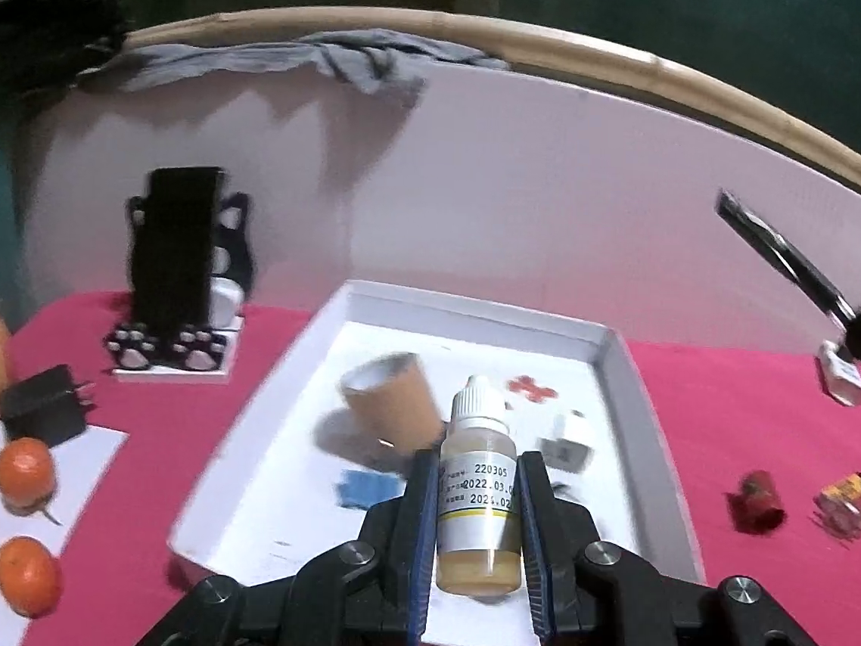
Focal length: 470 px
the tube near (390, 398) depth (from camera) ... 26 cm.
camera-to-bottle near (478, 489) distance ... 10 cm.
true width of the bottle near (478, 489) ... 2 cm.
